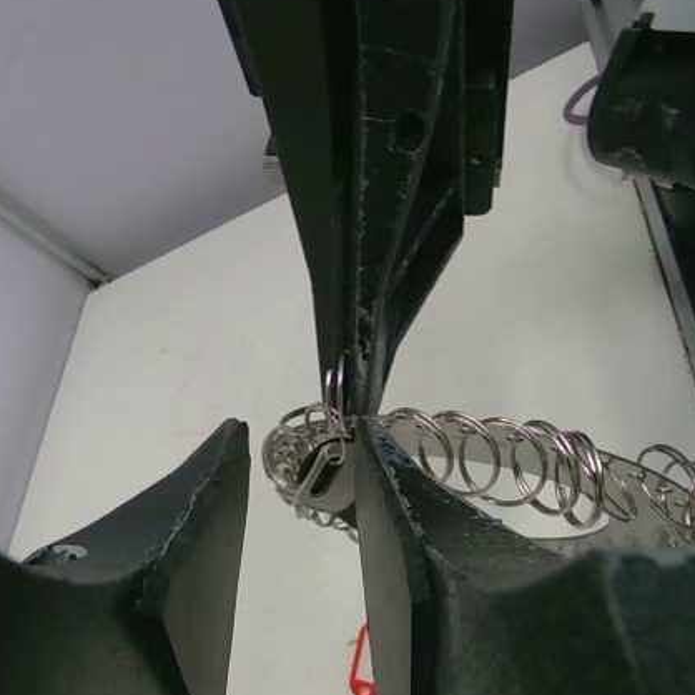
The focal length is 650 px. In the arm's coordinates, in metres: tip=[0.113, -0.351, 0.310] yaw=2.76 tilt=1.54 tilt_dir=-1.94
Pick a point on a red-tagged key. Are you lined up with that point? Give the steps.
Red-tagged key: pixel (359, 680)
Going straight down, the gripper lands at: (631, 671)
Offset right in the picture ~ -0.162 m
Offset up in the picture ~ 0.014 m
Picture right, in the arm's axes = (cos(yaw), sin(yaw)) = (cos(2.76), sin(2.76)) = (-0.928, 0.372)
Picture up, in the arm's axes = (-sin(yaw), cos(yaw)) = (-0.372, -0.928)
Move = offset right * picture right + offset up * picture up = -0.162 * (-0.928, 0.372) + 0.014 * (-0.372, -0.928) = (0.145, -0.073) m
Target = tip + move = (0.113, -0.351) + (0.145, -0.073) = (0.258, -0.424) m
Distance to move = sqrt(0.145**2 + (-0.073)**2) = 0.162 m
Lined up (within 0.02 m)? 0.162 >= 0.02, so no
